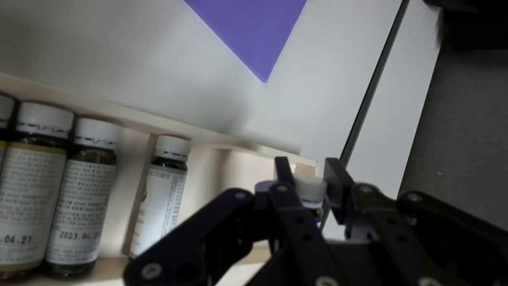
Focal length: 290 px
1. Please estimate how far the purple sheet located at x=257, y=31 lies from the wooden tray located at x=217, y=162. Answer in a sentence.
The wooden tray located at x=217, y=162 lies at a distance from the purple sheet located at x=257, y=31 of about 0.121 meters.
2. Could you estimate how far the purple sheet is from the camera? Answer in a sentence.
Relative to the camera, the purple sheet sits at a depth of 0.256 meters.
